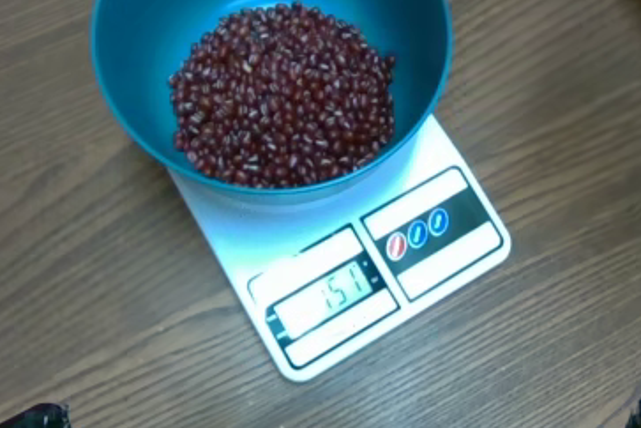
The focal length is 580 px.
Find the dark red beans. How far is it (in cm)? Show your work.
Location: (283, 92)
Opposite edges: (172, 94), (391, 94)
Apparent size = 391 - 172 = 219 px
Actual size ≈ 12.0 cm
Distance = focal length × actual size / apparent size = 580 × 12.0 / 219 = 31.8 cm
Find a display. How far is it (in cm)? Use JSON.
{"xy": [325, 290], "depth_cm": 31.8}
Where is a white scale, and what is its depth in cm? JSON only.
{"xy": [468, 243], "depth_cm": 33.2}
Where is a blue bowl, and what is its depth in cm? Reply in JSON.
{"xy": [142, 4], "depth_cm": 29.2}
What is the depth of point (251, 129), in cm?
29.8
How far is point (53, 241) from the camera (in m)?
0.334
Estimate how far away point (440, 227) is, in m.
0.332
